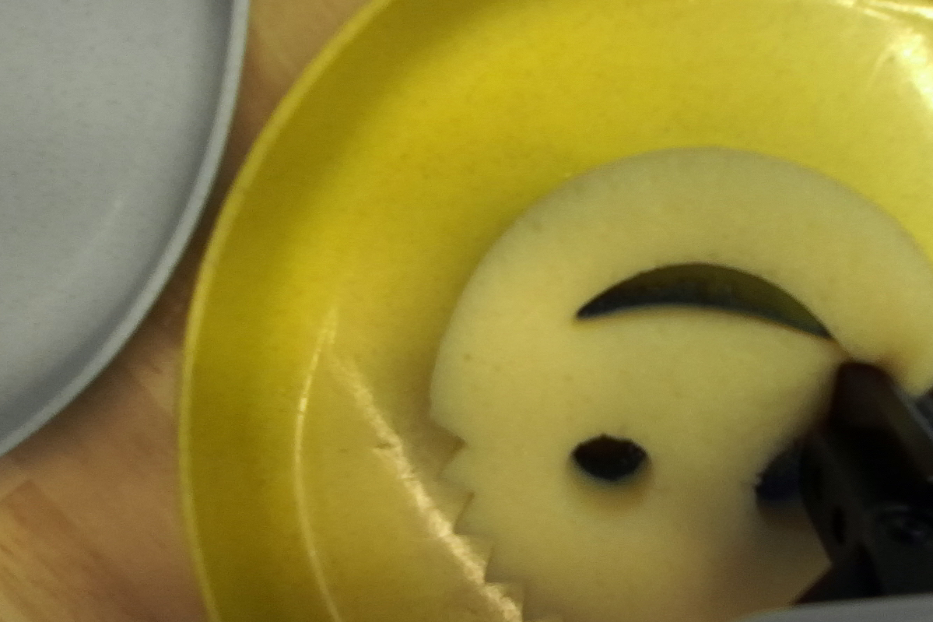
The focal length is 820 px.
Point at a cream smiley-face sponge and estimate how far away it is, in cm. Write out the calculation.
Pixel: (627, 412)
Endpoints: (530, 617), (801, 166)
Apparent size = √((801 - 530)² + (617 - 166)²) = 526 px
True size ≈ 10.2 cm
Distance = focal length · true size / apparent size = 820 · 10.2 / 526 = 15.9 cm
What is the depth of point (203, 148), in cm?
15.8
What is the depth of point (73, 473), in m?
0.191
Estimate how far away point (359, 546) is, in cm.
19.5
